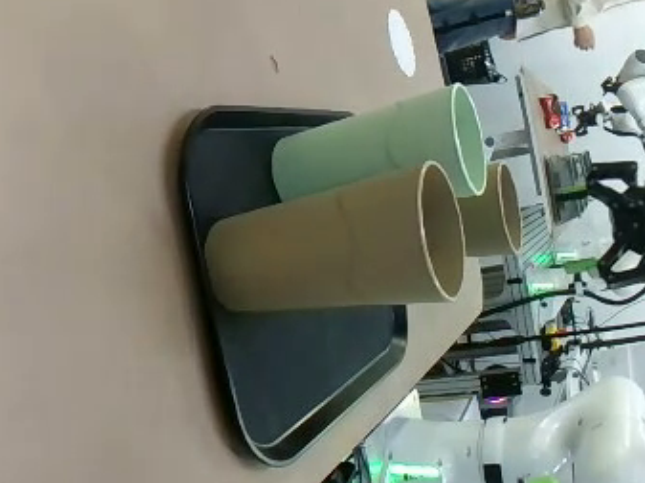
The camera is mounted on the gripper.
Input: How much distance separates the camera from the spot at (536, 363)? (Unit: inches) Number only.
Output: 92.4
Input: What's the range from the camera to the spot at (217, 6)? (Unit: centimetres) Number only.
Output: 52.3
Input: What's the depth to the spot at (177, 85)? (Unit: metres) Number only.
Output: 0.461
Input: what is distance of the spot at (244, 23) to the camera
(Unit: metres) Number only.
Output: 0.559
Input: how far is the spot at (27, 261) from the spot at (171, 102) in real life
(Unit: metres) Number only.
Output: 0.169
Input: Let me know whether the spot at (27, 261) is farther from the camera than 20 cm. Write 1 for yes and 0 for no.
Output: 1
